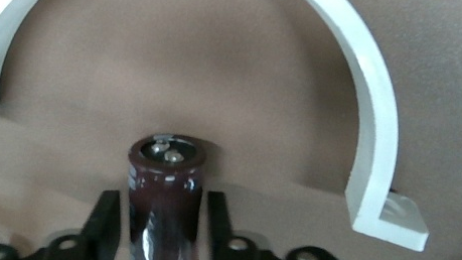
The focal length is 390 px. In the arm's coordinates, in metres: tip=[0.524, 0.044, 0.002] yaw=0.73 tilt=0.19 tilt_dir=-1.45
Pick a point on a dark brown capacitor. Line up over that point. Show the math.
Dark brown capacitor: pixel (166, 161)
Where the gripper would land: (161, 227)
Error right in the picture ~ 0.006 m
Error up in the picture ~ 0.036 m
Picture right, in the arm's axes = (cos(yaw), sin(yaw)) = (cos(0.73), sin(0.73)) = (0.745, 0.667)
Picture up, in the arm's axes = (-sin(yaw), cos(yaw)) = (-0.667, 0.745)
Move = error right * picture right + error up * picture up = 0.006 * (0.745, 0.667) + 0.036 * (-0.667, 0.745) = (-0.020, 0.031) m
New position = tip + move = (0.524, 0.044) + (-0.020, 0.031) = (0.504, 0.075) m
Length of the move = sqrt((-0.020)**2 + 0.031**2) = 0.037 m
Lined up already (within 0.02 m)? 0.037 >= 0.02, so no
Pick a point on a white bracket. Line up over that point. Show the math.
White bracket: pixel (386, 216)
Where the gripper would land: (161, 227)
Error right in the picture ~ 0.085 m
Error up in the picture ~ 0.018 m
Picture right, in the arm's axes = (cos(yaw), sin(yaw)) = (cos(0.73), sin(0.73)) = (0.745, 0.667)
Picture up, in the arm's axes = (-sin(yaw), cos(yaw)) = (-0.667, 0.745)
Move = error right * picture right + error up * picture up = 0.085 * (0.745, 0.667) + 0.018 * (-0.667, 0.745) = (0.051, 0.070) m
New position = tip + move = (0.524, 0.044) + (0.051, 0.070) = (0.575, 0.114) m
Length of the move = sqrt(0.051**2 + 0.070**2) = 0.087 m
Lined up already (within 0.02 m)? 0.087 >= 0.02, so no
